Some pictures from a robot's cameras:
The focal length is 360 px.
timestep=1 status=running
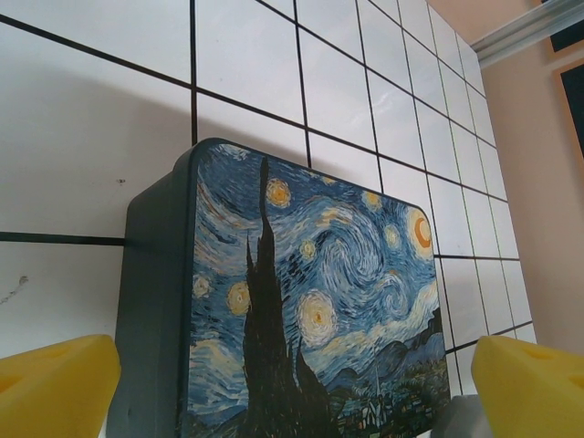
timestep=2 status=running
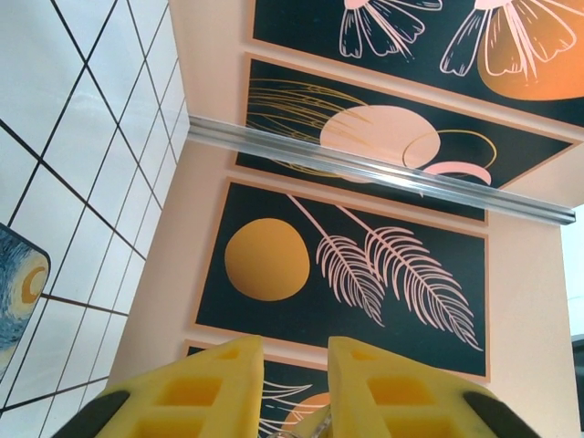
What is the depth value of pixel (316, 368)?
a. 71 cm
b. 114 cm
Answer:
a.
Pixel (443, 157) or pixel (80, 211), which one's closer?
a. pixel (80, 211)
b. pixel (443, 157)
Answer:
a.
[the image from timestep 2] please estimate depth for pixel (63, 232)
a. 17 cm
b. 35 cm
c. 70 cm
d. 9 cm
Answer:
b.
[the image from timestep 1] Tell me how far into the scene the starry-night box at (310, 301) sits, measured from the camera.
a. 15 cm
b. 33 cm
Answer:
a.
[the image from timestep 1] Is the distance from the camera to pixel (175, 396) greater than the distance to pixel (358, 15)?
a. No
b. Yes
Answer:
a.
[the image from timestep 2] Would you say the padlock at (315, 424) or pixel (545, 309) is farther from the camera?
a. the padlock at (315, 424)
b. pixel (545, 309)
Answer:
b.
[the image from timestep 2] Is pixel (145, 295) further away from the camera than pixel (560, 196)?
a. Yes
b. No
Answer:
b.
